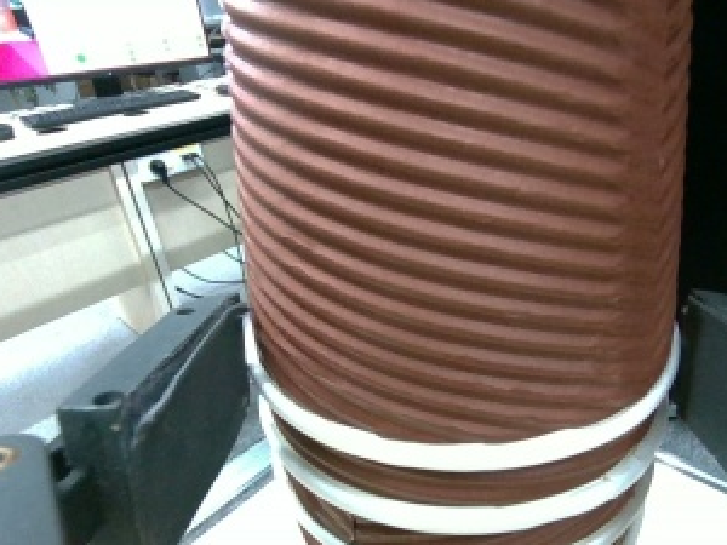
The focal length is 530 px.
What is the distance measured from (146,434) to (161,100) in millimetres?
1634

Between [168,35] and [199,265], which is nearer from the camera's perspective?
[168,35]

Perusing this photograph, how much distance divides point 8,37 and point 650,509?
1718mm

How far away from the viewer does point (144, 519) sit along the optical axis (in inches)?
2.63

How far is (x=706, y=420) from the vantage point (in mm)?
83

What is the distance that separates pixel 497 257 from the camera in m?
0.057

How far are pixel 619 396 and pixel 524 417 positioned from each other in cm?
1.4

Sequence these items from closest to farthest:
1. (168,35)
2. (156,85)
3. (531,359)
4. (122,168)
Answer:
(531,359) → (122,168) → (168,35) → (156,85)

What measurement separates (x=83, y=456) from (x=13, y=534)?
0.012 metres

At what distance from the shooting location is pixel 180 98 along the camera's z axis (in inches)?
60.15

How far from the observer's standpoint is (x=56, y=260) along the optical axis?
1341mm

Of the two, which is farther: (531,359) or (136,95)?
(136,95)

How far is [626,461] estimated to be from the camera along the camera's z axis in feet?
0.239

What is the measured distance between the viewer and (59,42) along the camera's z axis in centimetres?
149.1

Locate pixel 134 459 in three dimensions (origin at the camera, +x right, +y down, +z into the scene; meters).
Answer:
(-0.027, 0.022, 0.065)

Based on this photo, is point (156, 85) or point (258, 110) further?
point (156, 85)

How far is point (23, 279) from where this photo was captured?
131.3cm

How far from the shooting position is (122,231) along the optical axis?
4.640 feet

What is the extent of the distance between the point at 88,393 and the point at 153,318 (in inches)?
65.70

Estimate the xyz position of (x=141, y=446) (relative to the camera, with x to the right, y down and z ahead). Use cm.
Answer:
(-2.6, 2.1, 6.6)

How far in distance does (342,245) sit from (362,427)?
25 mm

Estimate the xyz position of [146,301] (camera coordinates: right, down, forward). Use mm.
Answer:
(-622, 85, 1595)

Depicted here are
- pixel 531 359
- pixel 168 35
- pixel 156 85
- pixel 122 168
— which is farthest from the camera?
pixel 156 85
